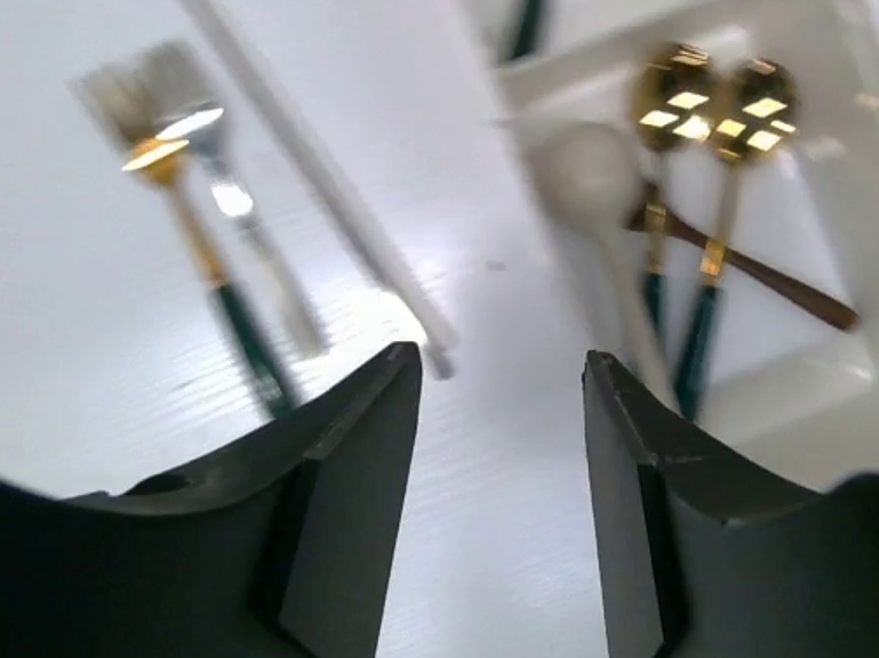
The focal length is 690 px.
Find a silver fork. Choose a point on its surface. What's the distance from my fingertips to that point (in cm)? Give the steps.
Where the fingertips would meet: pixel (497, 361), depth ≈ 14.9 cm
Silver fork: pixel (193, 116), depth ≈ 31.9 cm
Forward = object depth - fingertip depth = 31.9 - 14.9 = 17.0 cm
Right of the fingertips ≈ -14.9 cm
Down from the fingertips ≈ -9.5 cm
Total distance = √(forward² + right² + down²) = √(17.0² + (-14.9)² + (-9.5)²) = 24.5 cm
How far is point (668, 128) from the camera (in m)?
0.30
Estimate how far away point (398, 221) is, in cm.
32.4
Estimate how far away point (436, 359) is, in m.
0.33
